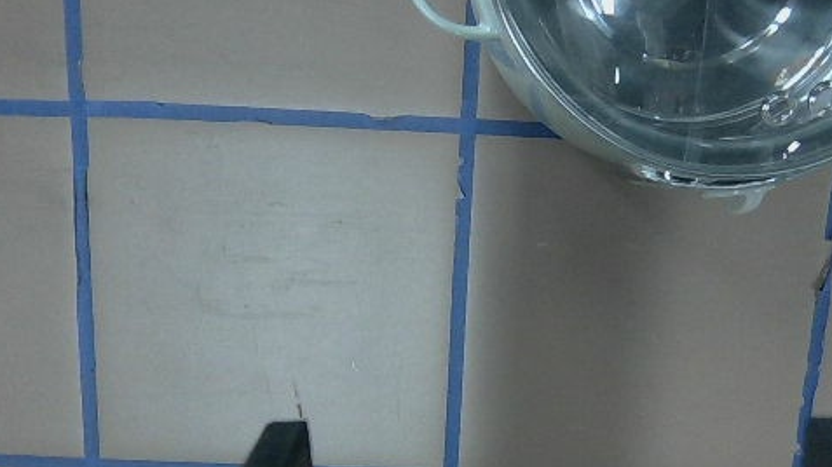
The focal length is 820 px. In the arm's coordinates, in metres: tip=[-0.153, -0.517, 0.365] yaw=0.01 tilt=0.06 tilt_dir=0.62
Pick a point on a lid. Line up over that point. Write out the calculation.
Lid: at (709, 35)
Spot straight below the gripper: (497, 206)
Gap right in the picture ≈ 0.117 m
Gap up in the picture ≈ 0.101 m
Picture right, in the arm's axes = (cos(yaw), sin(yaw)) = (cos(0.01), sin(0.01)) = (1.000, 0.010)
Picture up, in the arm's axes = (-sin(yaw), cos(yaw)) = (-0.010, 1.000)
Move = gap right × picture right + gap up × picture up = 0.117 × (1.000, 0.010) + 0.101 × (-0.010, 1.000) = (0.116, 0.102) m
New position = tip + move = (-0.153, -0.517) + (0.116, 0.102) = (-0.037, -0.415) m
Distance to move = √(0.116² + 0.102²) = 0.154 m
Lined up before the move (within 0.02 m)? 0.154 ≥ 0.02, so no
